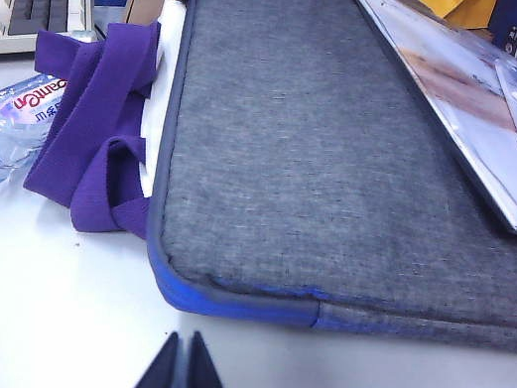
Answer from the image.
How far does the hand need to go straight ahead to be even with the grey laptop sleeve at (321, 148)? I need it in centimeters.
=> 16.5
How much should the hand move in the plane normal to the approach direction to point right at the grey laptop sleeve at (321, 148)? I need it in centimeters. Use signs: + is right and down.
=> (6.0, 5.1)
